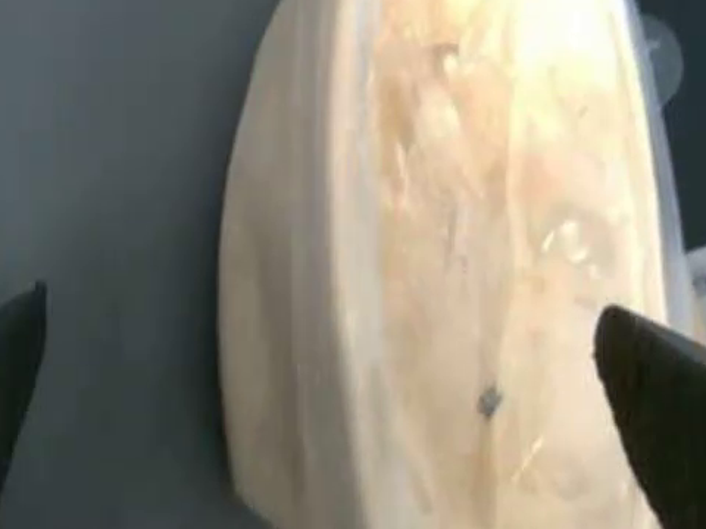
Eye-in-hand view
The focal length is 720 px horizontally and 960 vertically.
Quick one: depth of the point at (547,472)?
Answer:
18.7 centimetres
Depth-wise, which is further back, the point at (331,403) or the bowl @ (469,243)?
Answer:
the bowl @ (469,243)
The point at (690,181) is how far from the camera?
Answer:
41.2 centimetres
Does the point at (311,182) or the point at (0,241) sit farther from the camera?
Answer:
the point at (0,241)
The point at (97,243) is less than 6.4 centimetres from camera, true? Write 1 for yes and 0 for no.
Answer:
0
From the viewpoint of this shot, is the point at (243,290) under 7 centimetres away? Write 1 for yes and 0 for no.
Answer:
0
